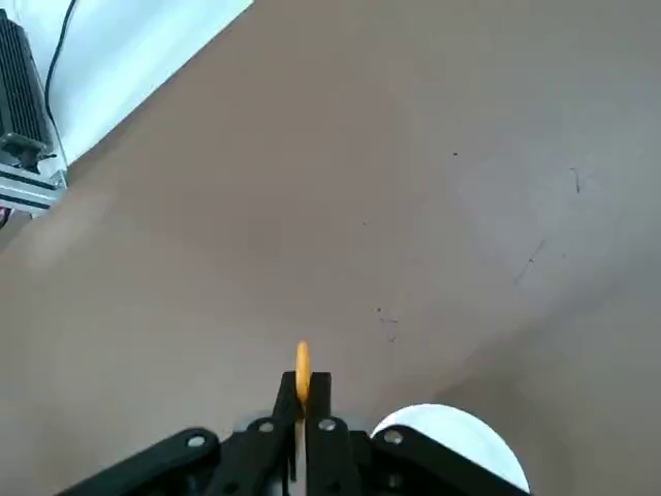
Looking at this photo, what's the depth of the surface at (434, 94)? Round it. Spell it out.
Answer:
thirty-seven centimetres
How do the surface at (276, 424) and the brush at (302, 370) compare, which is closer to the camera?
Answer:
the surface at (276, 424)
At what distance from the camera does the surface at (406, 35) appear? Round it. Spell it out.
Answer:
thirty-nine centimetres
